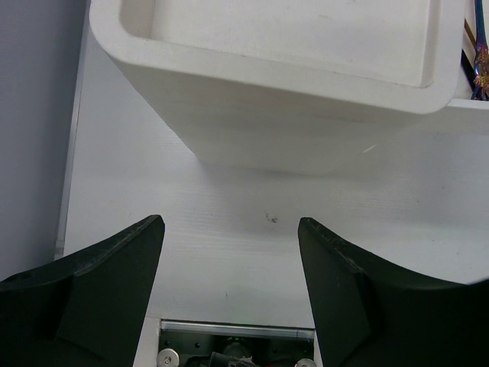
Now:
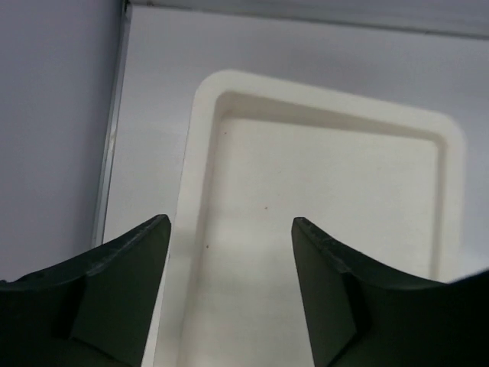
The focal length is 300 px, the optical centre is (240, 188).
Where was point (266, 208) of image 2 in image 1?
out of view
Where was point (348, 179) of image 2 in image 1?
out of view
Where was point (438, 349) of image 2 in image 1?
on the gripper
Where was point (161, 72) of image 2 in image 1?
out of view
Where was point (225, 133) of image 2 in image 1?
out of view
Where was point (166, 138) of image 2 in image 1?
out of view
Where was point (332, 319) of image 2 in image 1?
on the gripper
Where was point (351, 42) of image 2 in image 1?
out of view
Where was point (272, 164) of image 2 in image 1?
out of view
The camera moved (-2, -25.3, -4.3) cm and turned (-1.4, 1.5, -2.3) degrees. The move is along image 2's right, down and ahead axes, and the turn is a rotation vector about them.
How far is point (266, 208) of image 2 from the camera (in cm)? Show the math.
Same point in image 1: out of view, so can't triangulate
Estimated depth ≈ 22.1 cm
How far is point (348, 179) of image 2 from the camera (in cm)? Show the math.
Same point in image 1: out of view, so can't triangulate
Estimated depth ≈ 22.4 cm
